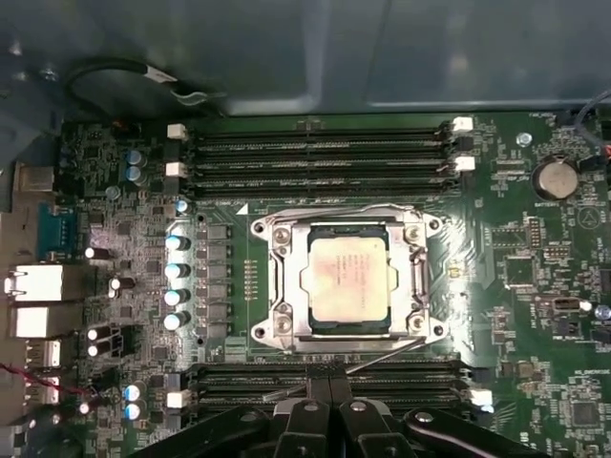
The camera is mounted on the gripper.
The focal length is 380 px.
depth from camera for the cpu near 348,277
7.6 in
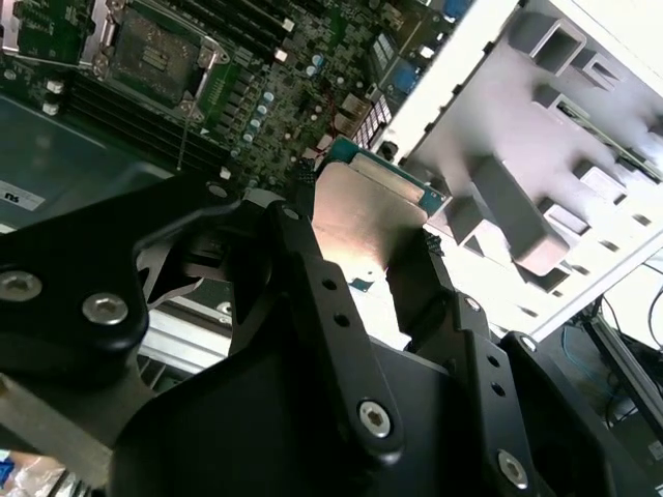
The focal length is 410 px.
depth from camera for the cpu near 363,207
5.6 in
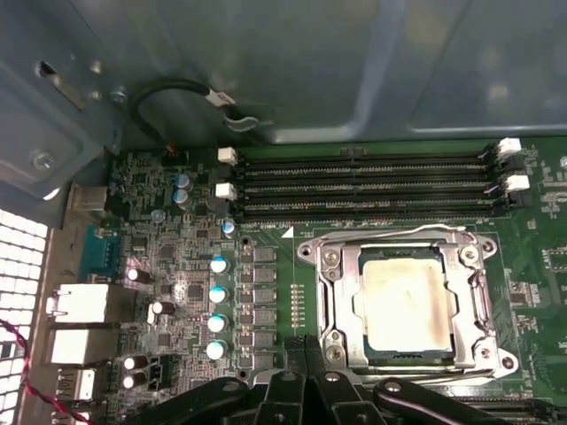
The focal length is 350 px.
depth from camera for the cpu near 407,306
6.6 in
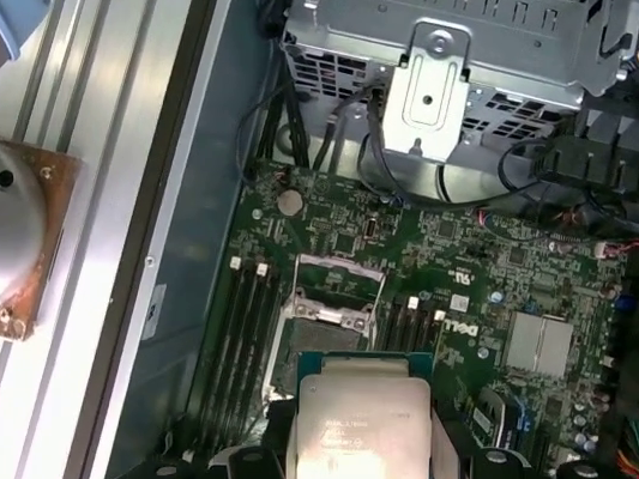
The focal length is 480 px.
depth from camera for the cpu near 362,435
6.0 in
